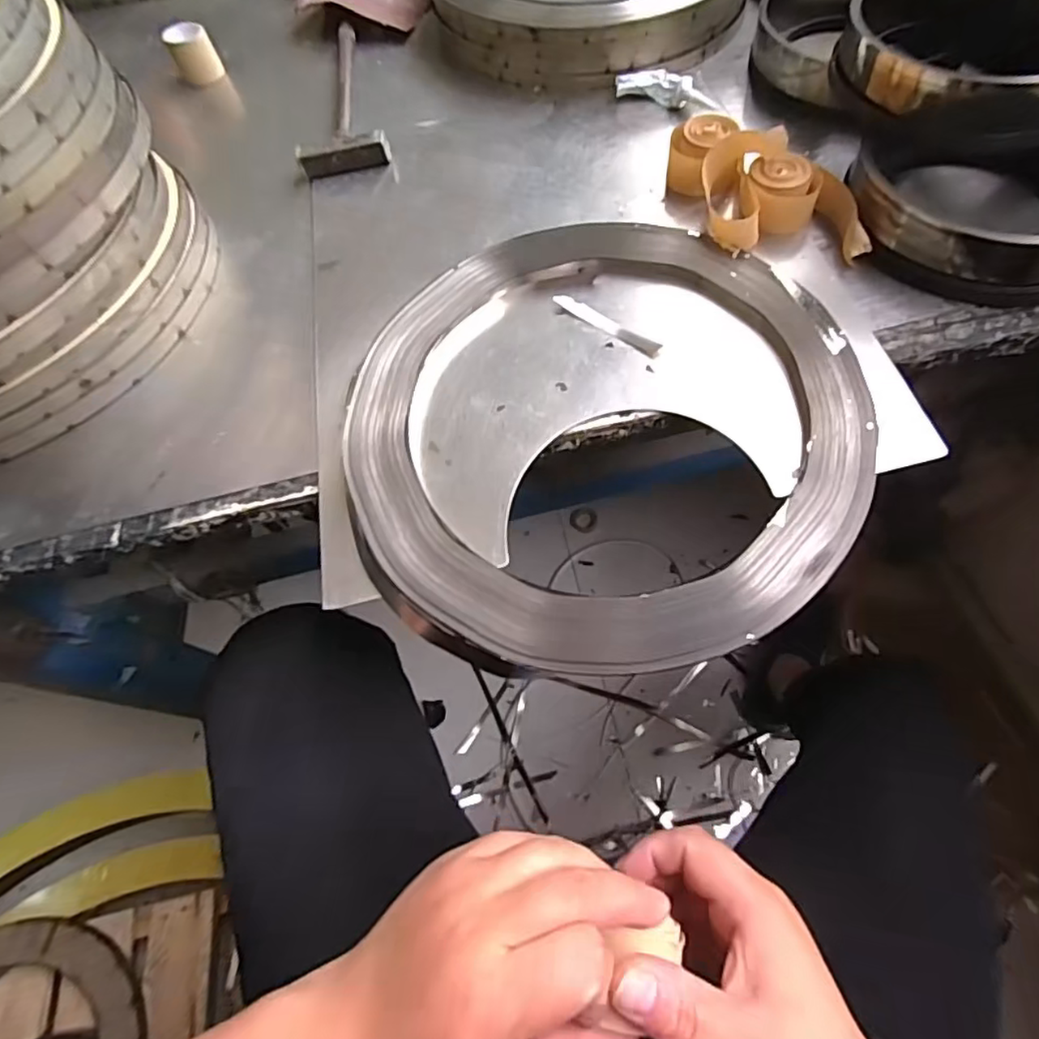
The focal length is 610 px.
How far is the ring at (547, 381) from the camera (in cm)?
37.7
